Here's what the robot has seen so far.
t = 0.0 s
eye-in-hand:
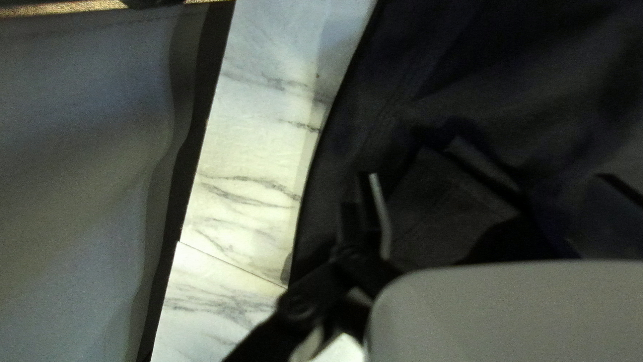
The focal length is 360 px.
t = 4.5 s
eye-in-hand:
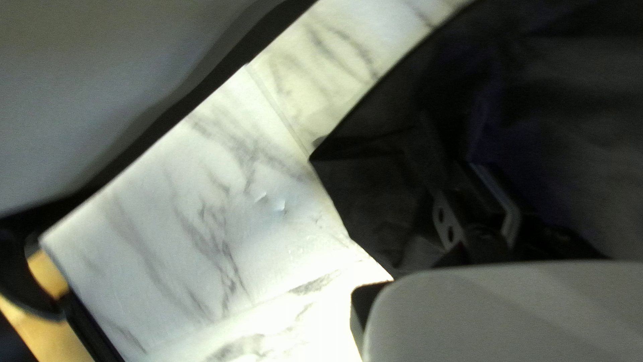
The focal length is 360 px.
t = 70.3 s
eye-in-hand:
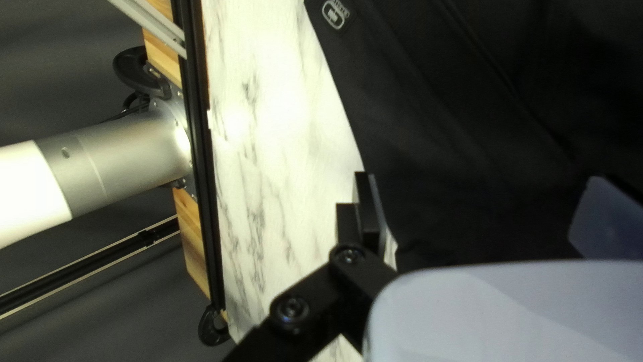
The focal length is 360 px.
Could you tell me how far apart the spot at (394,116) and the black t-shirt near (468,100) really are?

4.4 centimeters

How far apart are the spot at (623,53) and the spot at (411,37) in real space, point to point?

8.8 centimeters

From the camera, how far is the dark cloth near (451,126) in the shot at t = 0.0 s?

15.1 centimeters

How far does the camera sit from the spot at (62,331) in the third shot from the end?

20.2 centimeters

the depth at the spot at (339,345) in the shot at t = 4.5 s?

28.7 centimeters

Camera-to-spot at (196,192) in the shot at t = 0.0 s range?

20.3 centimeters

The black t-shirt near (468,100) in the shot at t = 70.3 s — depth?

17.3 centimeters

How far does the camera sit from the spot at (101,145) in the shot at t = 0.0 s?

15.4 centimeters

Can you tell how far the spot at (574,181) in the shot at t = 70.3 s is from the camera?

15.4 centimeters

